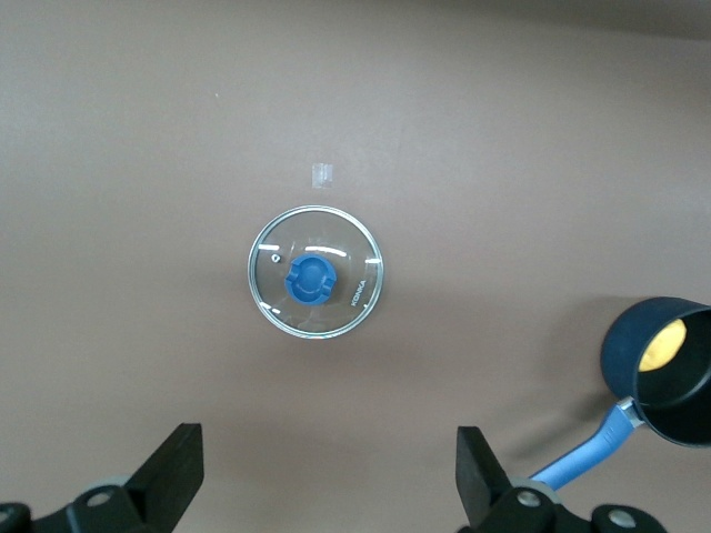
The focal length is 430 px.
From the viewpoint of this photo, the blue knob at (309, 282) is 506 mm away.
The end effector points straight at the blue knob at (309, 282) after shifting 48 mm left and 19 mm up.
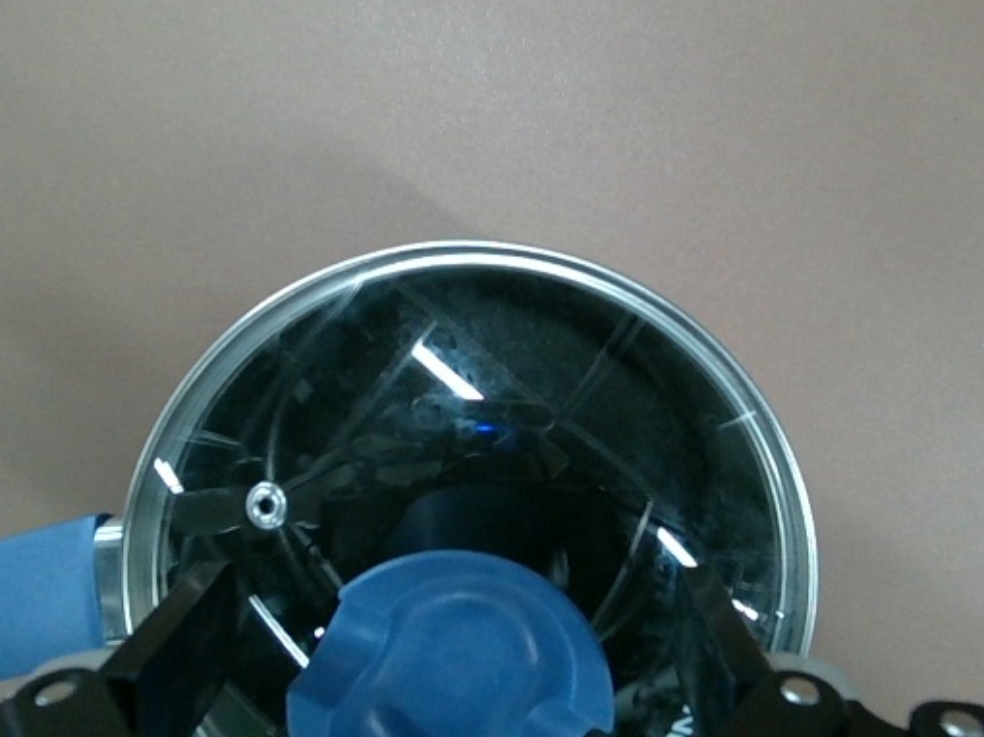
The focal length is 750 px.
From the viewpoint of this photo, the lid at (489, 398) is 196 mm away.
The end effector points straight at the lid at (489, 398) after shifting 6 mm right and 32 mm up.
